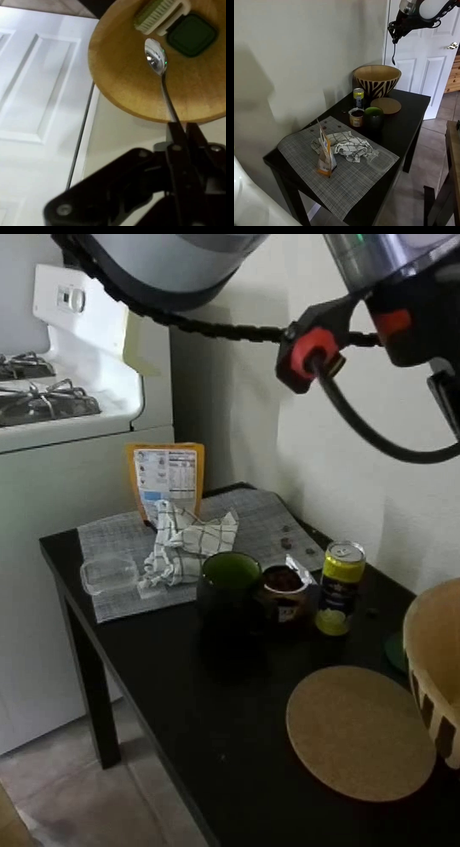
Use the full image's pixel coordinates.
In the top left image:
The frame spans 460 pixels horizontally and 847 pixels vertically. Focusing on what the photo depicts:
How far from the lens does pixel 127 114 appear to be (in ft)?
2.421

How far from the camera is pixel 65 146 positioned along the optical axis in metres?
0.862

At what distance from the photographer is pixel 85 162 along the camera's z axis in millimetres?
791

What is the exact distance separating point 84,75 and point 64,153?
1.170 ft

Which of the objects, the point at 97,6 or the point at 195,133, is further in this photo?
the point at 97,6

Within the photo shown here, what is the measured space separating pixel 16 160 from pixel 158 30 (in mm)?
664

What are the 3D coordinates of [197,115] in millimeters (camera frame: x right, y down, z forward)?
(178, 4, 487)

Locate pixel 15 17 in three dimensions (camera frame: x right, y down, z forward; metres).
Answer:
(-0.516, -0.508, 1.333)

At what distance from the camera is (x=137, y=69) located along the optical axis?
504 mm

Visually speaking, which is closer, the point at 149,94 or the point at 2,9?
the point at 149,94

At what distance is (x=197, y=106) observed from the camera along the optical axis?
48.9cm

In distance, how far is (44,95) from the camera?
3.282 feet

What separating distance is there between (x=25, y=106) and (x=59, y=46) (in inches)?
13.82

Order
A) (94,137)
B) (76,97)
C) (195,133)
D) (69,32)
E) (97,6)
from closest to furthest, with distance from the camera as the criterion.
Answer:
(195,133)
(97,6)
(94,137)
(76,97)
(69,32)

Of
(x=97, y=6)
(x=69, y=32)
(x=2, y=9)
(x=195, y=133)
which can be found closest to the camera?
(x=195, y=133)

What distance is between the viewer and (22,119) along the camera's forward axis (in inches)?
37.47

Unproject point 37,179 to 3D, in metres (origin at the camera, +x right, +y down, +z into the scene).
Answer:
(-0.246, 0.219, 0.813)

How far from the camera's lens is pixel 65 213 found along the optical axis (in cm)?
8.4

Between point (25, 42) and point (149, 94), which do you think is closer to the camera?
point (149, 94)

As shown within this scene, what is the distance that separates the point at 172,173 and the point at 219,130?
0.417m

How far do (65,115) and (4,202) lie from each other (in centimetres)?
34.3

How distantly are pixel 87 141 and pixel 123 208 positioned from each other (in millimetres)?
741

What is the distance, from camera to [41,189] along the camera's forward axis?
79.2 cm
